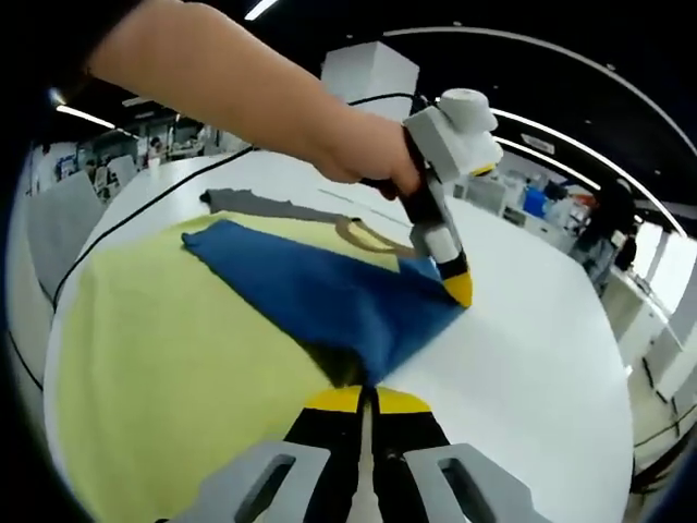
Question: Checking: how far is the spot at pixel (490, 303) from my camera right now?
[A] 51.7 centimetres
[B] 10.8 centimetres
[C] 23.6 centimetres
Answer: [C]

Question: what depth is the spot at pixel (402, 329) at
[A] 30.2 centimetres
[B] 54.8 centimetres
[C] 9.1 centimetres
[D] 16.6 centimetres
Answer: [D]

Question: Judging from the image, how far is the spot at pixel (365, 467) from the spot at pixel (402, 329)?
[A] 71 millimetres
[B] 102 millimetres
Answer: [B]

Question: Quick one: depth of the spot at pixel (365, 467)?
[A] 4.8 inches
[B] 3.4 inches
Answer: [B]

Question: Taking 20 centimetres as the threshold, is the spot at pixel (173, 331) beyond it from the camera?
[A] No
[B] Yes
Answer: [A]

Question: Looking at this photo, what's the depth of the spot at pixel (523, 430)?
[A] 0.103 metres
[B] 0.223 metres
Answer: [A]

